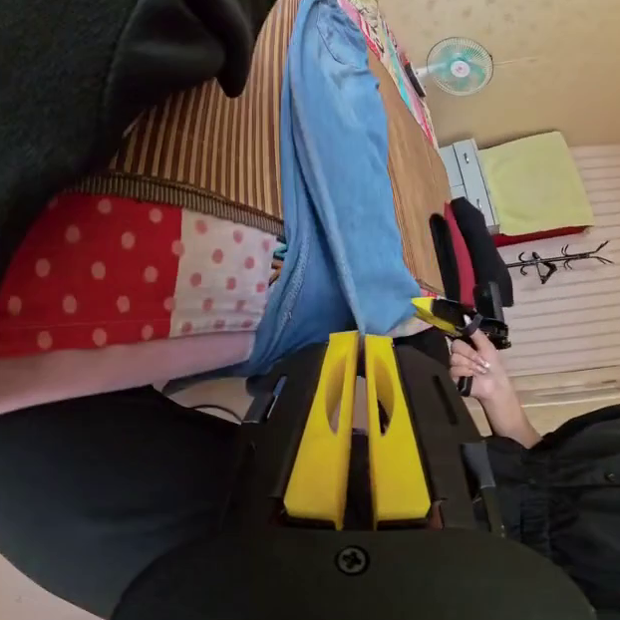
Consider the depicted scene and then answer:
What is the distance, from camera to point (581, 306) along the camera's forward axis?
76.05 inches

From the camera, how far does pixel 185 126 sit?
0.18 metres

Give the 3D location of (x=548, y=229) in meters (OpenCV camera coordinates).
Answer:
(2.106, -0.815, 1.905)

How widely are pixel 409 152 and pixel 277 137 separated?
72.2 cm

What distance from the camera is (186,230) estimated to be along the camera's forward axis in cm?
18.7

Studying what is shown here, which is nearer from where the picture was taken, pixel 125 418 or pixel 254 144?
pixel 125 418

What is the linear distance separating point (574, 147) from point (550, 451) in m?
3.45

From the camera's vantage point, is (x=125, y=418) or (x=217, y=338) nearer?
(x=125, y=418)

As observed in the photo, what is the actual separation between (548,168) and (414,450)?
311.3cm

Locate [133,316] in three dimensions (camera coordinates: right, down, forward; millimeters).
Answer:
(-112, 1, 162)

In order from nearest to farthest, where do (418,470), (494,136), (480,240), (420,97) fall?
(418,470), (480,240), (420,97), (494,136)

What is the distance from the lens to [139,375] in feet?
0.56

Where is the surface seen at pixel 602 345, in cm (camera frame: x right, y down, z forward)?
(288.8, 26.4, 178.4)

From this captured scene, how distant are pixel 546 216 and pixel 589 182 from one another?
790 millimetres

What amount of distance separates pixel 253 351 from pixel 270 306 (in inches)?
1.86

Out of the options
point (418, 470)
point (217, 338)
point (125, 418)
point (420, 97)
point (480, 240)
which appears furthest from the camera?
point (420, 97)

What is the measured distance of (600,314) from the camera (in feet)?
5.89

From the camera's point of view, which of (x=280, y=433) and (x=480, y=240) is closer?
(x=280, y=433)

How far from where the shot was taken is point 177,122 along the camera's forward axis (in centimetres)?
18.0

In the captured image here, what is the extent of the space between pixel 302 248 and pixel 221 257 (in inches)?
3.33

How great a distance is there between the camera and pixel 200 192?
193 mm

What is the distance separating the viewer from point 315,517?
56 millimetres

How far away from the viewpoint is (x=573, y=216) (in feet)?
5.69
